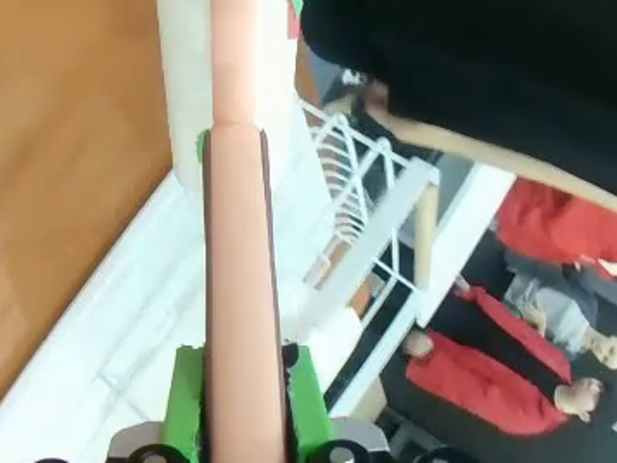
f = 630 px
foreground pick, point <42, 448> vs point <614, 244>: point <42, 448>
camera-to-point <152, 460> distance: 0.3 ft
camera depth of point <612, 318>: 15.9 ft
point <559, 237> z distance from camera: 7.0 ft
farther of point <443, 425> and point <73, 121>: point <443, 425>
